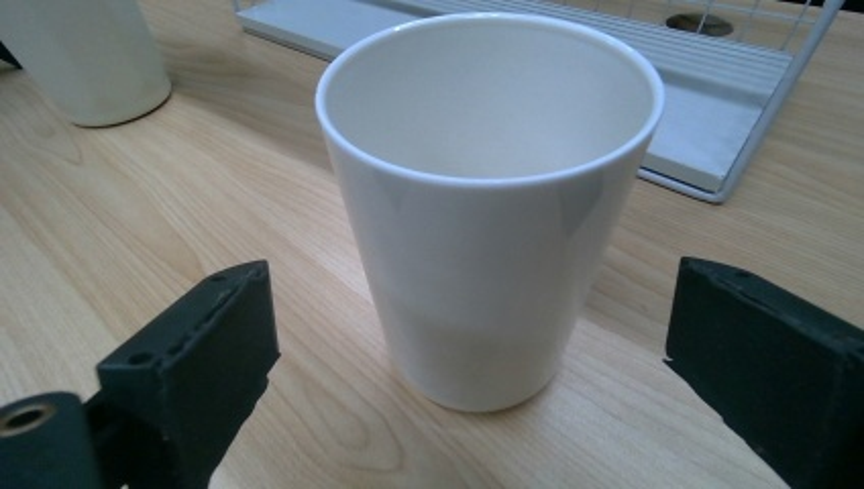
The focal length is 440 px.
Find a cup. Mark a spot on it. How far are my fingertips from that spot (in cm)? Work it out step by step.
Where the fingertips would meet: pixel (466, 270), depth ≈ 11.2 cm
Cup: pixel (490, 111), depth ≈ 13.9 cm
Forward = object depth - fingertip depth = 13.9 - 11.2 = 2.7 cm
Right of the fingertips ≈ 1.0 cm
Down from the fingertips ≈ -4.8 cm
Total distance = √(forward² + right² + down²) = √(2.7² + 1.0² + (-4.8)²) = 5.6 cm
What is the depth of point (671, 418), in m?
0.144
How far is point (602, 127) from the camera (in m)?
0.118
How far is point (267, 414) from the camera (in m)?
0.151
